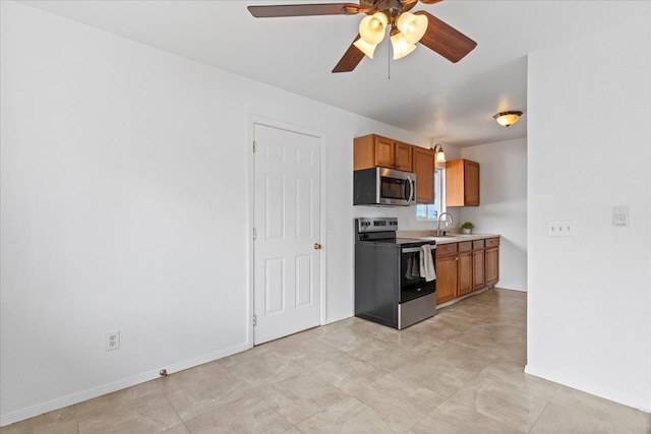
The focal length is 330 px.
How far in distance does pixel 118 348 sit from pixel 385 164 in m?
3.04

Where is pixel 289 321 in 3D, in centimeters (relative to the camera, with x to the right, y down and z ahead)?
(-36, 105, 326)

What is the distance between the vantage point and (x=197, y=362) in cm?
261

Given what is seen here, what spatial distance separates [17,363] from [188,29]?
2293mm

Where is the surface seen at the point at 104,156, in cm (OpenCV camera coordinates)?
(-149, -41, 220)

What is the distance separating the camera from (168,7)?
76.0 inches

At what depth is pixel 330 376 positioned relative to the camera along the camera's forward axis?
7.92 feet

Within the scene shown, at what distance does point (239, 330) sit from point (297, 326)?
2.18ft

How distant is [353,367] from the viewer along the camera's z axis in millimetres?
2559

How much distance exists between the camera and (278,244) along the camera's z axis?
3166mm

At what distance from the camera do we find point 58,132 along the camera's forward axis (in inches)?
80.3

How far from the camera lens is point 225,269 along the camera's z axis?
2.78 meters

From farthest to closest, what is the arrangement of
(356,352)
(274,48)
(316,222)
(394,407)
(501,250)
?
1. (501,250)
2. (316,222)
3. (356,352)
4. (274,48)
5. (394,407)

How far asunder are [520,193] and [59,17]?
5709 mm

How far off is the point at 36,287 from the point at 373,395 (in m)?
2.21

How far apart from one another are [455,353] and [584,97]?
7.13ft

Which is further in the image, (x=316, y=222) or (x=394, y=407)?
(x=316, y=222)

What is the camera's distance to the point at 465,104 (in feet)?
11.5

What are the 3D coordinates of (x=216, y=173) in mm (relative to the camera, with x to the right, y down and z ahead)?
(-908, -363, 2711)

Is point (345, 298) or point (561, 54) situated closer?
point (561, 54)

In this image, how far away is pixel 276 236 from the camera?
3150 millimetres

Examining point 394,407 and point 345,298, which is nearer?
point 394,407

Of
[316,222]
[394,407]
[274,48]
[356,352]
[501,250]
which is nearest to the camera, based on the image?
[394,407]
